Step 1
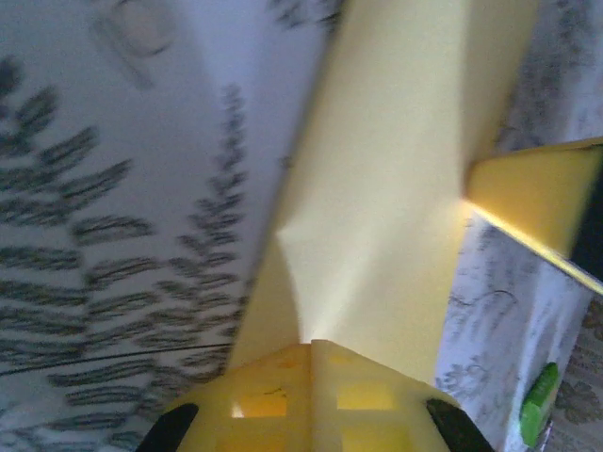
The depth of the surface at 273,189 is 0.074 m.
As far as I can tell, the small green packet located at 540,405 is 0.343 m from the camera.
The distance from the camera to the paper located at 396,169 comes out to 0.102 m.
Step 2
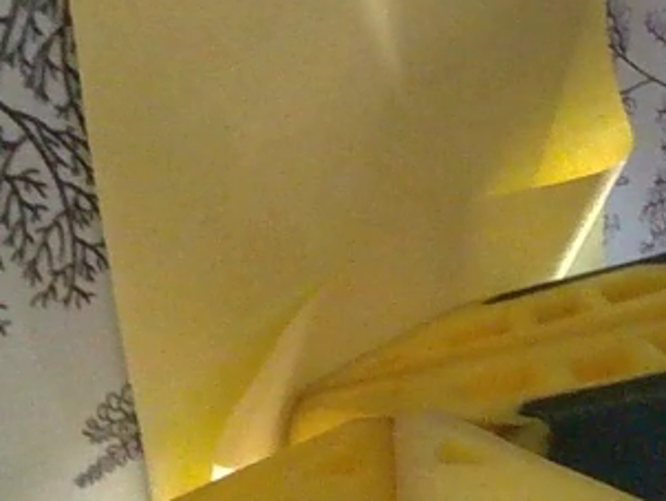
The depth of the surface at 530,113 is 0.139 m.
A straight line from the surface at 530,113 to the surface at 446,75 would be 0.022 m long.
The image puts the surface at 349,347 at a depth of 0.124 m.
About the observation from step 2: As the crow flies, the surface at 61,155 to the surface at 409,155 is 0.052 m.
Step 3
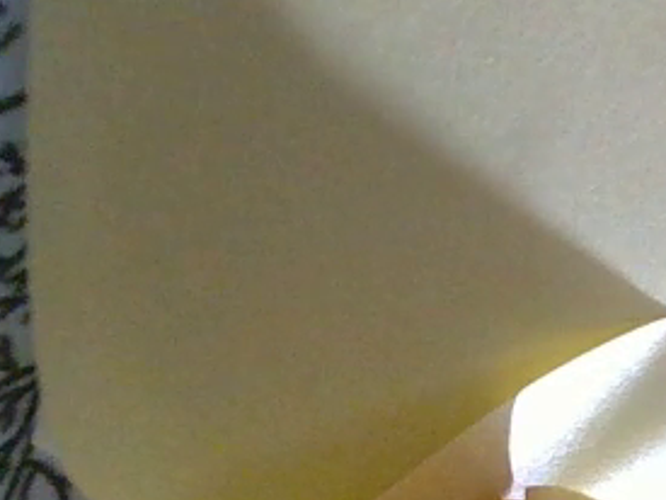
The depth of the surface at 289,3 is 0.055 m.
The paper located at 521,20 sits 0.064 m from the camera.
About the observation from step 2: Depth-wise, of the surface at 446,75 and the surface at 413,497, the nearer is the surface at 413,497.
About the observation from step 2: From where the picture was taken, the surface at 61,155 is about 0.089 m away.
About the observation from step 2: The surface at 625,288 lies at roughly 0.125 m from the camera.
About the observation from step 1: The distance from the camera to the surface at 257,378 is 0.073 m.
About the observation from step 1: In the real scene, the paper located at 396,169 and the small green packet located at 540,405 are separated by 0.362 m, point to point.
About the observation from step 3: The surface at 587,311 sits 0.083 m from the camera.
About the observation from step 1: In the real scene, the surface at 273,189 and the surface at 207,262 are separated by 0.019 m, point to point.
